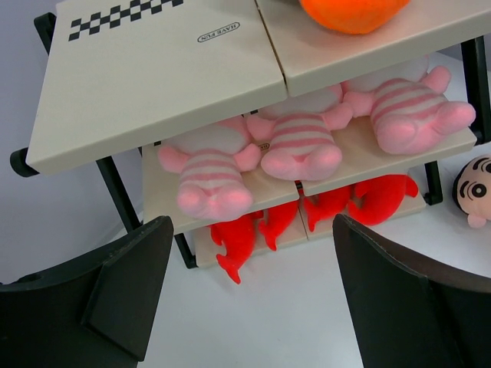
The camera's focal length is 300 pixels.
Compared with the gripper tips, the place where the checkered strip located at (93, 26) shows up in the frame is higher.
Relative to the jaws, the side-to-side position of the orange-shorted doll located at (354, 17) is 2.8 inches right.
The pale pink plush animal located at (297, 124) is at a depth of 14.7 inches.
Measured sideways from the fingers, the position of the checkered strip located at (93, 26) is 7.0 inches left.
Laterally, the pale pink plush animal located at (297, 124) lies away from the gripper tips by 2.2 inches right.
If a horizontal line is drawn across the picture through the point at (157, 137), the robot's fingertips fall below it.
